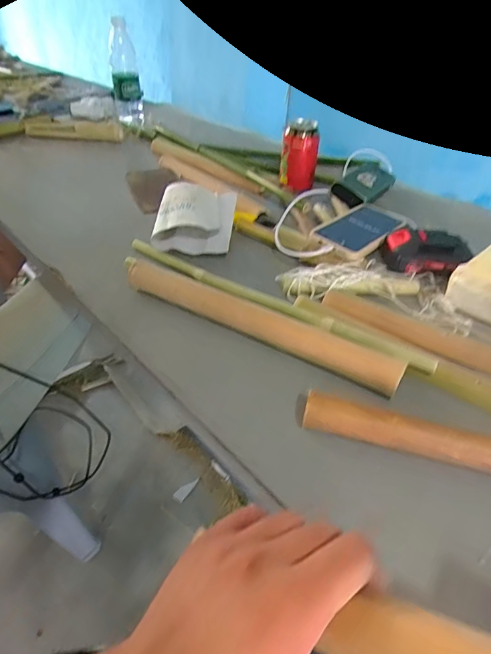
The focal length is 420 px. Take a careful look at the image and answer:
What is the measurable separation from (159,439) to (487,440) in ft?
3.431

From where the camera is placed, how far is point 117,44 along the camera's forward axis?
0.904m

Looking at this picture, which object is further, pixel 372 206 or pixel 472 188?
pixel 472 188

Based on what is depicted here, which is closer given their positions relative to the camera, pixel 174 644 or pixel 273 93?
pixel 174 644

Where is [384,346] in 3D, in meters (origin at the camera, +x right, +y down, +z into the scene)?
(0.144, 0.020, 0.435)

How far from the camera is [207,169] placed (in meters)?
0.827

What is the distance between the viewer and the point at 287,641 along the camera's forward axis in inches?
6.80

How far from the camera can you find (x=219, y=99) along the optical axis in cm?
148.6

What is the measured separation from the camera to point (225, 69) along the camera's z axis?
4.676ft

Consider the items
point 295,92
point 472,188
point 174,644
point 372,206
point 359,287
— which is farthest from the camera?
point 295,92

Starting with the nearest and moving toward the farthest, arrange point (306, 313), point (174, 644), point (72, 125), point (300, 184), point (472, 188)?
point (174, 644) → point (306, 313) → point (300, 184) → point (72, 125) → point (472, 188)

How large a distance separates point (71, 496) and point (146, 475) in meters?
0.206

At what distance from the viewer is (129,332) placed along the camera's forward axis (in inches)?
18.25

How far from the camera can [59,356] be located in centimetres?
77.4

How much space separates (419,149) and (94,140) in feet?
3.066

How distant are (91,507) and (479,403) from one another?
41.31 inches

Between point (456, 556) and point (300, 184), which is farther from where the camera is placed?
point (300, 184)

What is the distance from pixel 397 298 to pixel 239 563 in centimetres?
41.3

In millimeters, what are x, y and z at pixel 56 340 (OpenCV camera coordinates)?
(-340, 23, 757)

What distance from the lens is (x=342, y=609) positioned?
192mm

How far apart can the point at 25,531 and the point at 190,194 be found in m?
0.952

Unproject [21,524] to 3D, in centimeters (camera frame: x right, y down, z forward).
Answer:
(-56.3, 49.5, 105.5)

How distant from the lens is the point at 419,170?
1.267 m
